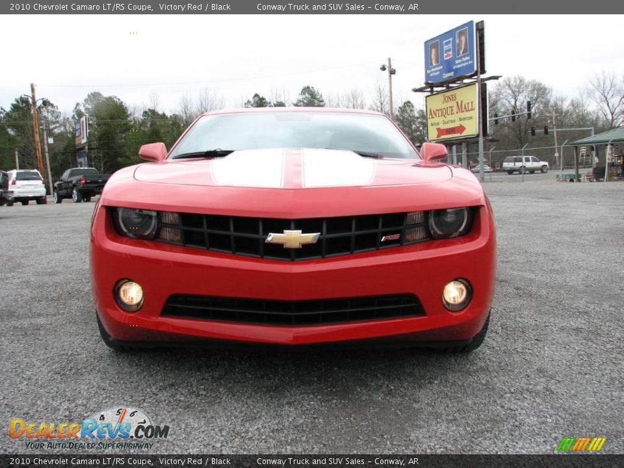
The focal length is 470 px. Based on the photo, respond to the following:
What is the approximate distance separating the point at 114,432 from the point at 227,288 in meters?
0.67

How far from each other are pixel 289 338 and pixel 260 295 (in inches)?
8.0

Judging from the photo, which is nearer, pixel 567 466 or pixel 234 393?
pixel 567 466

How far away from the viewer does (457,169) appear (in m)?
2.53

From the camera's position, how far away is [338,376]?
85.0 inches

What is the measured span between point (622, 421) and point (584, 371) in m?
0.46

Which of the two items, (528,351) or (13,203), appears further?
(13,203)

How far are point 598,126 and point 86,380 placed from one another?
2697 inches

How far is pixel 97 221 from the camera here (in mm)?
2062

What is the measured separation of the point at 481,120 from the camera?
30.3 metres

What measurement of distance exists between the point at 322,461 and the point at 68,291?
3036 millimetres

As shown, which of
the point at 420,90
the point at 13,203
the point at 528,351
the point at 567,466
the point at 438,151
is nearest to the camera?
the point at 567,466

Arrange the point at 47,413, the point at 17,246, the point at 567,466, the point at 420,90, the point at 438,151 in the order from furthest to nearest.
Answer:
the point at 420,90, the point at 17,246, the point at 438,151, the point at 47,413, the point at 567,466

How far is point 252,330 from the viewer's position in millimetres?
1849

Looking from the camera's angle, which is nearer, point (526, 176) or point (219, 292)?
point (219, 292)

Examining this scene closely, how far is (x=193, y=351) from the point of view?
95.6 inches

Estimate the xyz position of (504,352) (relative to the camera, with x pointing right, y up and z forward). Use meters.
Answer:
(1.01, -0.62, 2.47)

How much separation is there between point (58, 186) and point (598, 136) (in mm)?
28501

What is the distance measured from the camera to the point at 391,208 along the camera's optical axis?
1900 mm

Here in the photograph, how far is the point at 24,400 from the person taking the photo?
6.39 ft

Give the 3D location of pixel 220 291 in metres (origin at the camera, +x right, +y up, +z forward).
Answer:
(-0.35, -0.22, 1.83)

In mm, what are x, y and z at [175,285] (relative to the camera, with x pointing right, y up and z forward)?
(-539, -205, 1862)

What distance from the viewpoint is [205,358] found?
235cm
